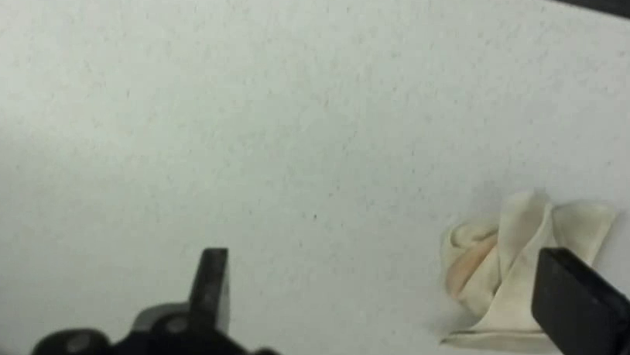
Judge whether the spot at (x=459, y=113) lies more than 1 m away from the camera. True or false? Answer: false
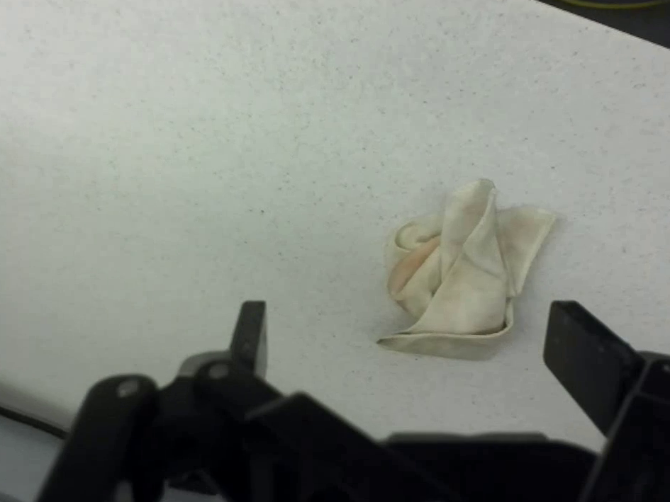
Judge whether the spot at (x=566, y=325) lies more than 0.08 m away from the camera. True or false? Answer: true
